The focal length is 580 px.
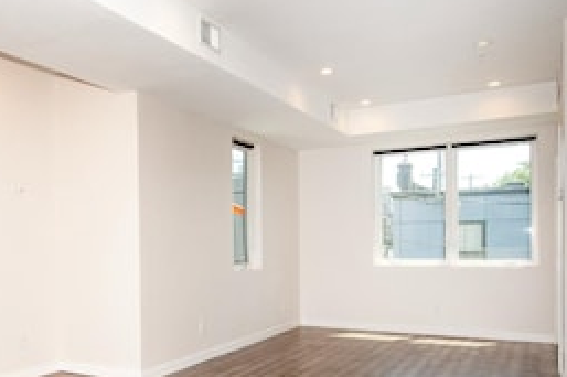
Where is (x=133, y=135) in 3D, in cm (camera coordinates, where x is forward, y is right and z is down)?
(531, -142, -49)

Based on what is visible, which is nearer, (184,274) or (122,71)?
(122,71)

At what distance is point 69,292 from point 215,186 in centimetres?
208

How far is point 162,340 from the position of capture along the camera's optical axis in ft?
18.0

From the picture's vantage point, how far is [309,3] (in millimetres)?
4638

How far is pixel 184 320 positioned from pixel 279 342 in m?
1.94

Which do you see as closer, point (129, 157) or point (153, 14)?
point (153, 14)

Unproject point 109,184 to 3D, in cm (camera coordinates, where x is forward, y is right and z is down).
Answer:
(539, -170, -5)

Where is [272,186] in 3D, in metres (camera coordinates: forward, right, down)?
(8.33, -0.23, -0.01)

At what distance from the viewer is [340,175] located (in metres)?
9.10

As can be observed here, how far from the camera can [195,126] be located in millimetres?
6351

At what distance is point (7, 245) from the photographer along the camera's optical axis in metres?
4.98

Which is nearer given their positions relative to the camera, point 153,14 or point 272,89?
point 153,14

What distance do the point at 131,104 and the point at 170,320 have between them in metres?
2.16

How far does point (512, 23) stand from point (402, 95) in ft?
7.84

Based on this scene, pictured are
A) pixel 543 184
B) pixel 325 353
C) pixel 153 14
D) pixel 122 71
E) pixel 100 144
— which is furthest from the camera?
pixel 543 184

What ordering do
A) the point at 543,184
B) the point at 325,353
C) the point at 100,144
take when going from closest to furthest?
the point at 100,144 → the point at 325,353 → the point at 543,184

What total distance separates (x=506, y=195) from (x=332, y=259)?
2.42 m

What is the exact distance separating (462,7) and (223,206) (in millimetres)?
3169

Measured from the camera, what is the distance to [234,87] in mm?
5381

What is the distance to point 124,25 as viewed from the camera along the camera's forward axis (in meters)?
3.70

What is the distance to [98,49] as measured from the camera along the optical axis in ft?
13.3

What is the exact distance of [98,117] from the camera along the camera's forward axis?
5.48m
